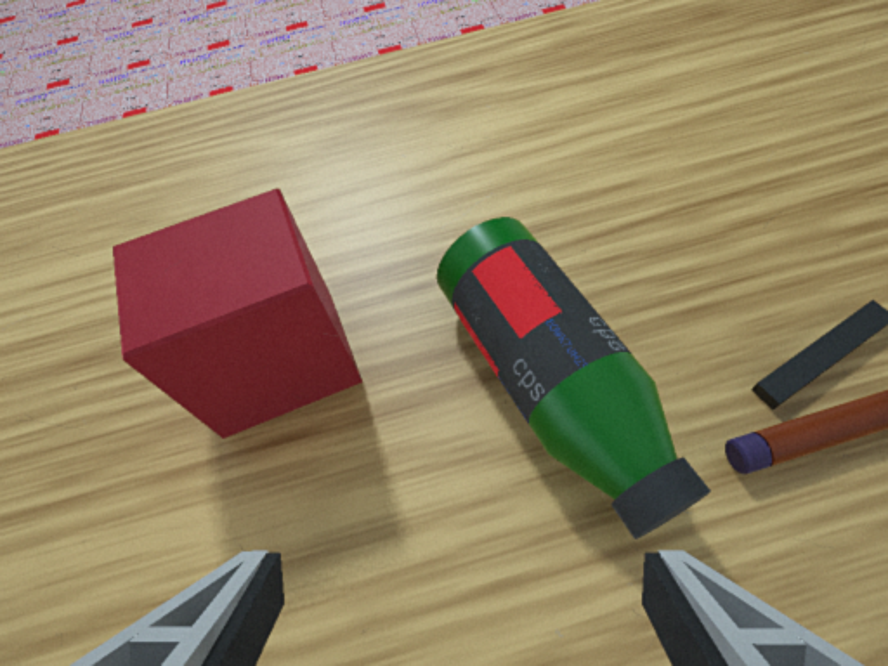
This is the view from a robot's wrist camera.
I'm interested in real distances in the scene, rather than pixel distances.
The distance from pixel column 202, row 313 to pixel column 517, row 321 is 111 mm.
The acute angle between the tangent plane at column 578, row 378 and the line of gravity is 75°.
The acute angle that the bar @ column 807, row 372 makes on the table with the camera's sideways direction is 32°.
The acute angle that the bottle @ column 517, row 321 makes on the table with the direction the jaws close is 62°.
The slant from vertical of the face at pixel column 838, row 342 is 89°.
